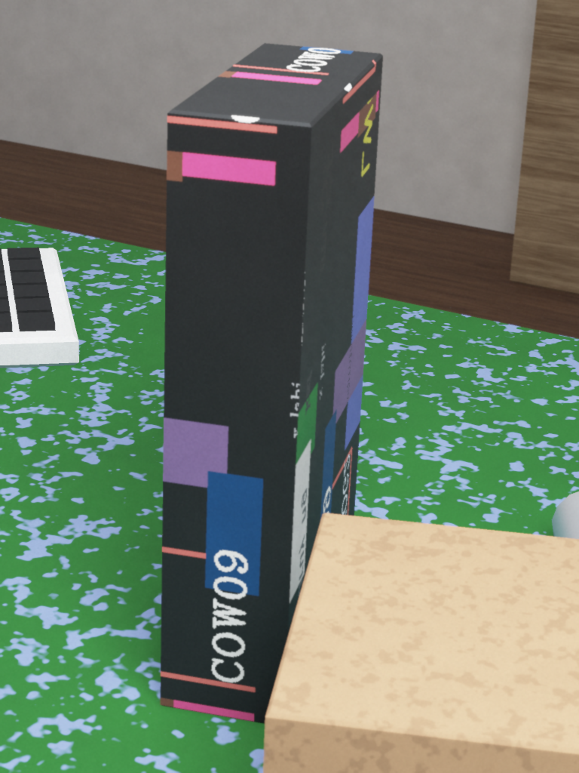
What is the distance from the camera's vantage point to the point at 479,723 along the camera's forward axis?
1.142 ft

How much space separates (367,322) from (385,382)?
75mm

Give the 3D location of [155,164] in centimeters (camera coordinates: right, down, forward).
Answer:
(-30.0, -49.8, 368.8)

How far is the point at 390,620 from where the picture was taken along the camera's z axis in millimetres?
386

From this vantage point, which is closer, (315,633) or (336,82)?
(315,633)

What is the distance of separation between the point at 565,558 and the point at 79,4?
133.43 inches

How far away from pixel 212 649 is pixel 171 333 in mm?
98

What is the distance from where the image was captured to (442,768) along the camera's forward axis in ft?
1.14

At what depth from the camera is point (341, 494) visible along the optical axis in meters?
0.53

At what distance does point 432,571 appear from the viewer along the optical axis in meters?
0.41

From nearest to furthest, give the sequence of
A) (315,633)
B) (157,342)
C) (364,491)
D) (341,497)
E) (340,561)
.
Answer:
1. (315,633)
2. (340,561)
3. (341,497)
4. (364,491)
5. (157,342)

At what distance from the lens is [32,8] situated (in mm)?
3706

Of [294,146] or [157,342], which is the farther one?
[157,342]

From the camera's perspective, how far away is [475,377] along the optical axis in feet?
2.44

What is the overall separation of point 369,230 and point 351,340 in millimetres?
36

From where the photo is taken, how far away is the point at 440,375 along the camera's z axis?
2.438 feet

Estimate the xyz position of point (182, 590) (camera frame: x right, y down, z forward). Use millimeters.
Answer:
(-31, 59, 474)
